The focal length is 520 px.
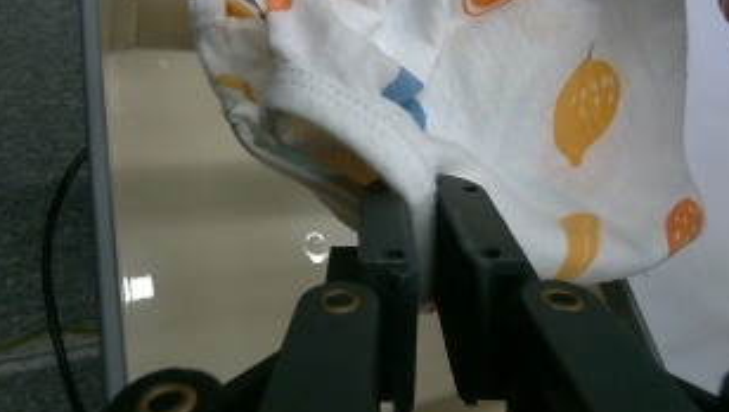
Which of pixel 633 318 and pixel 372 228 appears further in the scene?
pixel 633 318

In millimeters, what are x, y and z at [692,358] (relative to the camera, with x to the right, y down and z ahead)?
(225, 105, 350)

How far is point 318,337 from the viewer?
63 mm

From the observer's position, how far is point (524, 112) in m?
0.148

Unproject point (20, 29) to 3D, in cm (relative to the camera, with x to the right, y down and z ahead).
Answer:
(-61.5, -31.6, 91.3)

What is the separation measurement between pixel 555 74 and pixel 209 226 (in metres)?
0.161

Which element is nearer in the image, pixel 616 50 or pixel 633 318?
pixel 616 50

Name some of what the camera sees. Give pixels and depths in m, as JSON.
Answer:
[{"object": "garment", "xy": [538, 76], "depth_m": 0.152}]

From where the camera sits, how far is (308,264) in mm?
248

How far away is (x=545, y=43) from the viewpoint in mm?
153

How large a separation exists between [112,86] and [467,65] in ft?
0.595

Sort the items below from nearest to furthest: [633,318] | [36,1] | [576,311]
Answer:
[576,311], [633,318], [36,1]

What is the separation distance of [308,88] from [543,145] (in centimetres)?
8.8

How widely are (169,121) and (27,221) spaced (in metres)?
0.698

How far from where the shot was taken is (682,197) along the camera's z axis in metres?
0.170

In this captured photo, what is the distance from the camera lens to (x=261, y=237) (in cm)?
24.5

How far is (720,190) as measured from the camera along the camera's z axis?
1.489 feet

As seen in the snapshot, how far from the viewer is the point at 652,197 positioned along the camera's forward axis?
165 millimetres
